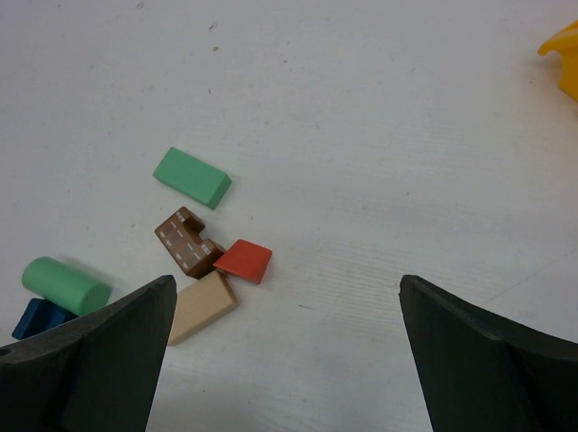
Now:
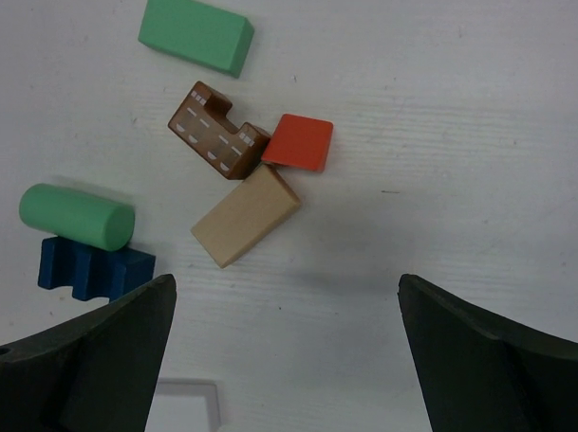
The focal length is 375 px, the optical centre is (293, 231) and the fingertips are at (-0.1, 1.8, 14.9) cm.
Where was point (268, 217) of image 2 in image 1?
[210, 310]
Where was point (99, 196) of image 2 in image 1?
[87, 274]
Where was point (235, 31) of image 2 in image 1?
[217, 181]
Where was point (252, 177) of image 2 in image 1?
[205, 278]
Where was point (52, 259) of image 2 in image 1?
[32, 315]
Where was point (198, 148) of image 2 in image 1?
[171, 250]
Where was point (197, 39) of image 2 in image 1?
[192, 181]
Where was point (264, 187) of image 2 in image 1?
[212, 286]
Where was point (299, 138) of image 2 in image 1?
[245, 256]
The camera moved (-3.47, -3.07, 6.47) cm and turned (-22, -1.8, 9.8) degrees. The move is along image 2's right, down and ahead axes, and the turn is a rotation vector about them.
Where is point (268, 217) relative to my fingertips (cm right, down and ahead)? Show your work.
Same point in image 1: (210, 310)
Lens distortion: small
With the camera's turn undone = (210, 310) rotated by (22, 1.8, -9.8) degrees = (225, 177)
Shift in x = 225 − 268 = -43 px
Pixels from centre = 225 − 293 = -68 px
Depth = (focal length × move right − pixels from centre × move ahead) / shift = (375 × (-3.47) − (-68) × 6.47) / (-43) = (-1301.25 − (-439.96)) / (-43) = -861.29 / (-43) = 20.0 cm
Right of the camera = (x − centre x) × depth / focal length = (268 − 293) × 20.0 / 375 = -1.3 cm
Down from the camera = (y − centre y) × depth / focal length = (217 − 231) × 20.0 / 375 = -0.7 cm
Offset = (right, down, depth) − fingertips = (-1.3, -0.7, 20.0) − (-0.1, 1.8, 14.9) = (-1.2, -2.5, 5.1) cm
Between the fingers? no
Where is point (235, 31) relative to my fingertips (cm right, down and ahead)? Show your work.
Same point in image 1: (217, 181)
Lens distortion: small
With the camera's turn undone = (217, 181) rotated by (22, 1.8, -9.8) degrees = (198, 35)
Shift in x = 198 − 235 = -37 px
Pixels from centre = 198 − 293 = -95 px
Depth = (focal length × move right − pixels from centre × move ahead) / shift = (375 × (-3.47) − (-95) × 6.47) / (-37) = (-1301.25 − (-614.65)) / (-37) = -686.6 / (-37) = 18.6 cm
Right of the camera = (x − centre x) × depth / focal length = (235 − 293) × 18.6 / 375 = -2.9 cm
Down from the camera = (y − centre y) × depth / focal length = (31 − 231) × 18.6 / 375 = -9.9 cm
Offset = (right, down, depth) − fingertips = (-2.9, -9.9, 18.6) − (-0.1, 1.8, 14.9) = (-2.8, -11.7, 3.7) cm
Between the fingers? no
